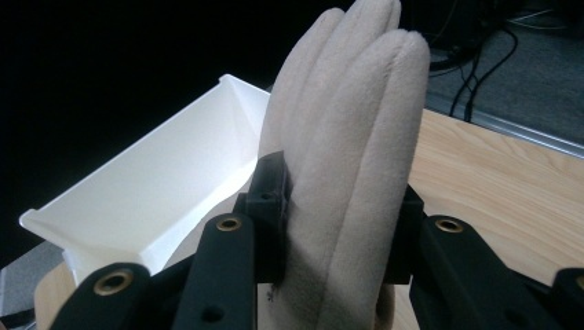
Q: Could you estimate how far the open white bin near (150, 191) is from the camera? Roughly is fine.
A: ~39 centimetres
Q: Distance from the open white bin near (150, 191) to the spot at pixel (555, 136)? Roughly is fine.
A: ~132 centimetres
Q: Does the camera see the spot at pixel (555, 136) at a greater distance than the spot at pixel (135, 145)? Reply YES or NO.
A: YES
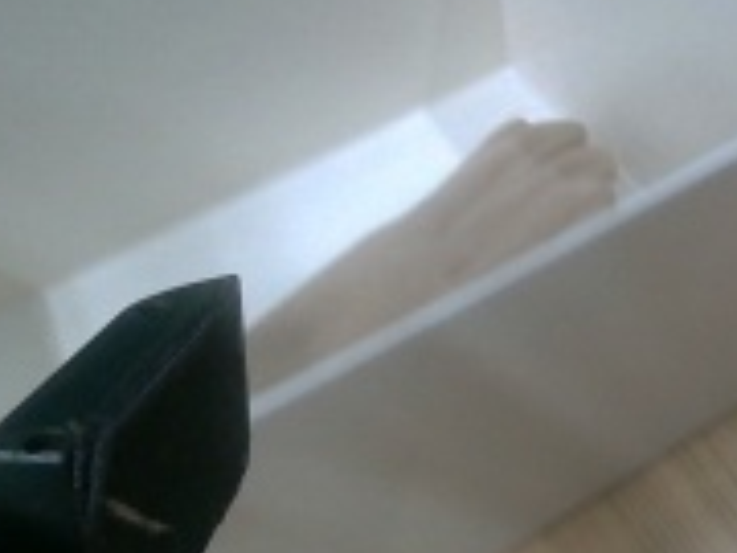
Q: Could you estimate how far the box near (599, 313) is from the camera? Roughly is fine.
A: ~21 centimetres
Q: Distance from the spot at pixel (382, 108) to the box near (599, 313)? Roughly is fine.
A: ~23 centimetres
Q: Does the camera see the spot at pixel (522, 546) at a greater distance than the spot at pixel (382, 108)? Reply YES or NO.
A: NO
